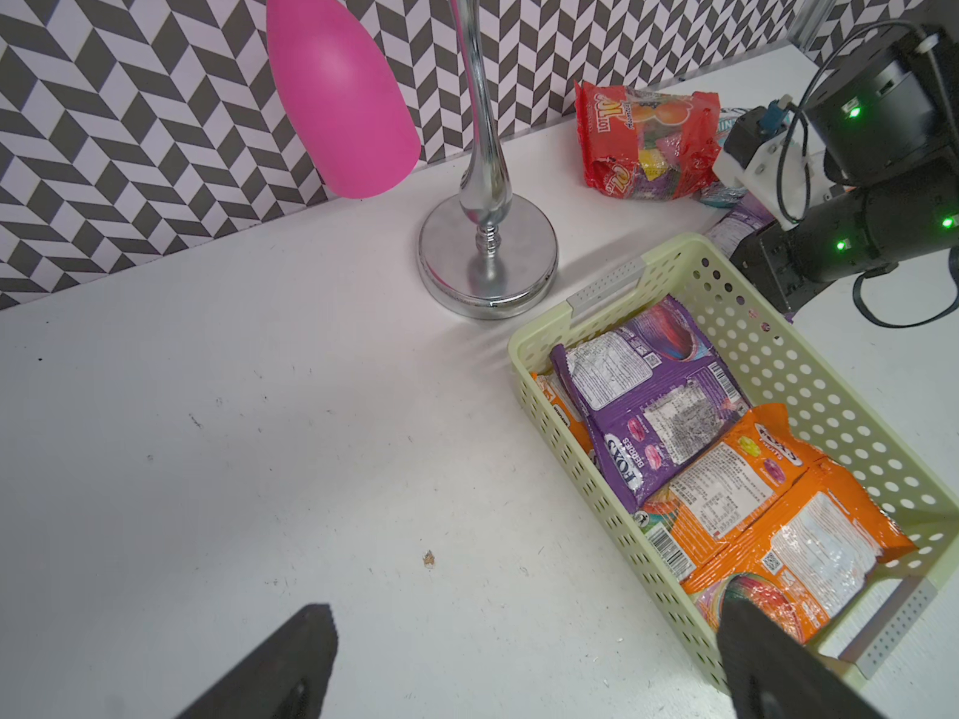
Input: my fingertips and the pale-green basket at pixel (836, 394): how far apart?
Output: My estimate: 34.0 cm.
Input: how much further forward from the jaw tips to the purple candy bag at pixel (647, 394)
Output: Something like 23.3 cm.
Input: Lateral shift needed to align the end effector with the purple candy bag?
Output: Probably 11.4 cm to the right.
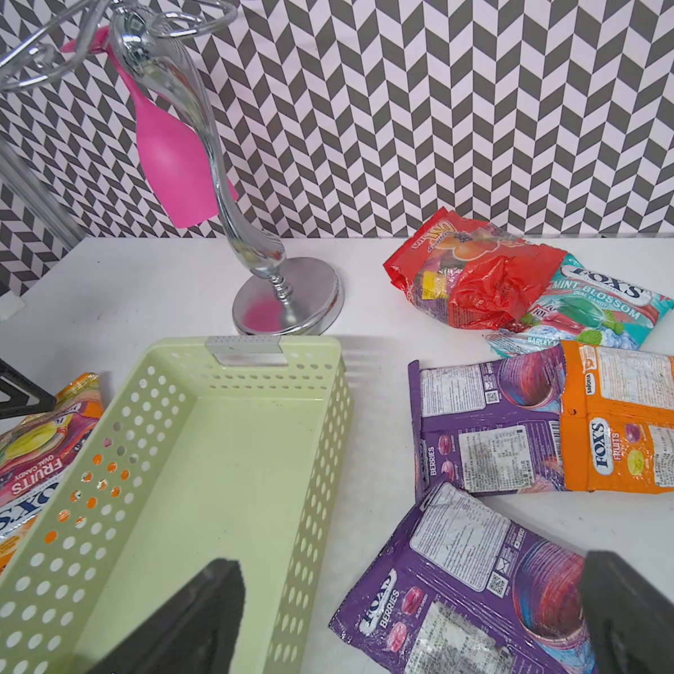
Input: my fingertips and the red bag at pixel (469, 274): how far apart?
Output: My estimate: 35.2 cm.
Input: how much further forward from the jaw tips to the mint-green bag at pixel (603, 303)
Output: Something like 32.5 cm.
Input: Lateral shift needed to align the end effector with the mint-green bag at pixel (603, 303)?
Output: Probably 23.3 cm to the right.
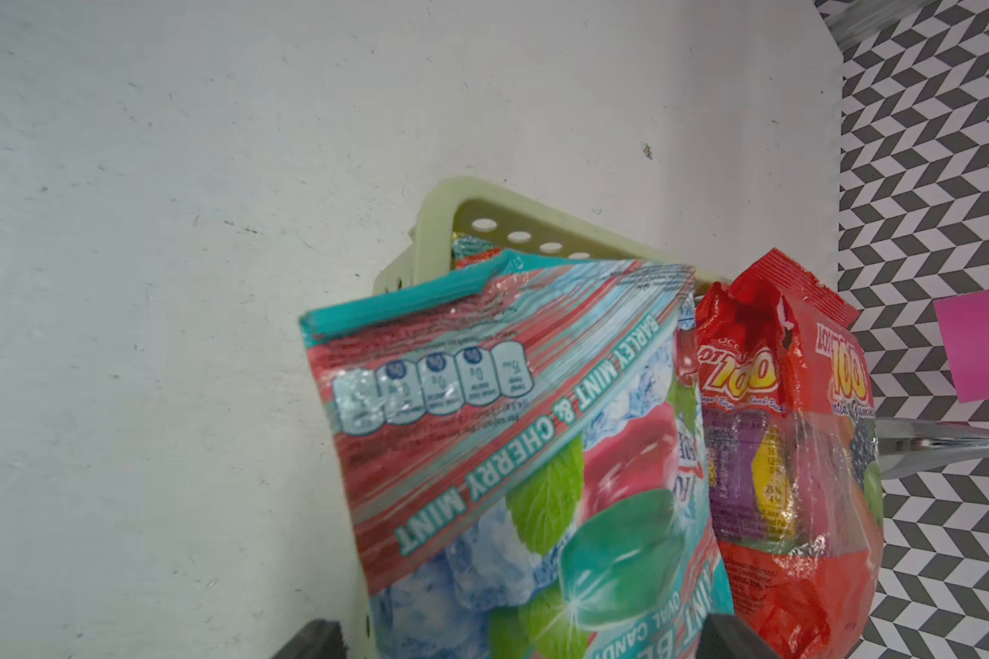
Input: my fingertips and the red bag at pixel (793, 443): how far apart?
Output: My estimate: 14.2 cm.
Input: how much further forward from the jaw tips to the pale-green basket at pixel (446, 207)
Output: Something like 7.3 cm.
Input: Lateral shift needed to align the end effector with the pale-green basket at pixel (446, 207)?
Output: Probably 1.4 cm to the left.
